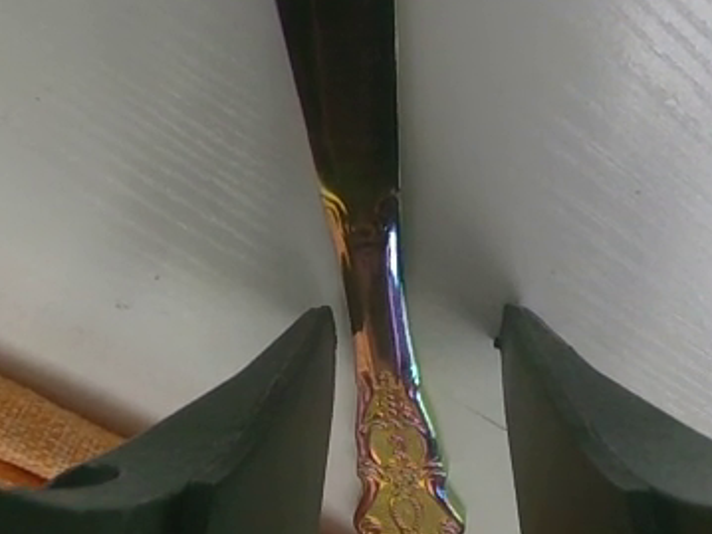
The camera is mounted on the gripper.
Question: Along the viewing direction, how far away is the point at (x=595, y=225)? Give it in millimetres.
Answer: 133 mm, roughly.

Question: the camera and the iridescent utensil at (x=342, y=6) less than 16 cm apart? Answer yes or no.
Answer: Yes.

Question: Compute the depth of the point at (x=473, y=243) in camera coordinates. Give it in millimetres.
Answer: Around 139 mm.

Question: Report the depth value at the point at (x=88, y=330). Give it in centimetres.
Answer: That's 16.6 cm.

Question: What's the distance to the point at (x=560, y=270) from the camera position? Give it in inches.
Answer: 5.5 in or so.

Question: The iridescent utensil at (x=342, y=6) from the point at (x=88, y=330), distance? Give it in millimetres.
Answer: Best guess: 91 mm.

